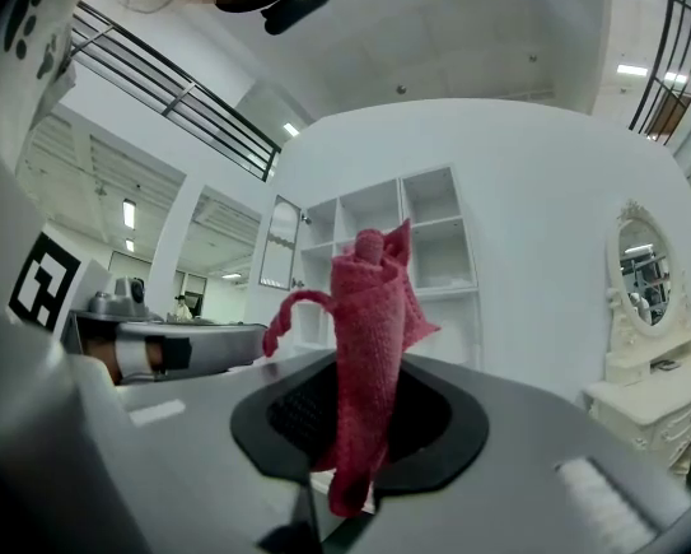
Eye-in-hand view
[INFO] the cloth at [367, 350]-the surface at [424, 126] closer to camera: the cloth at [367, 350]
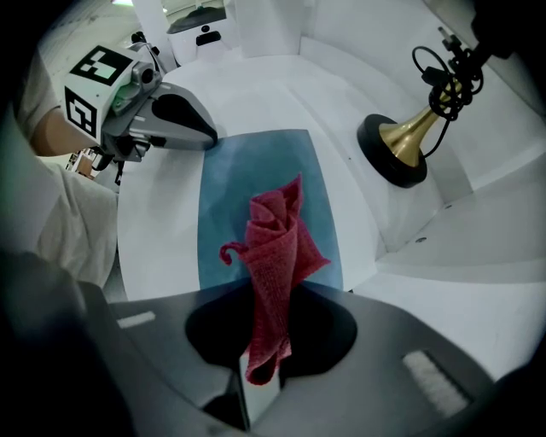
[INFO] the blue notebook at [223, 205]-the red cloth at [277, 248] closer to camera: the red cloth
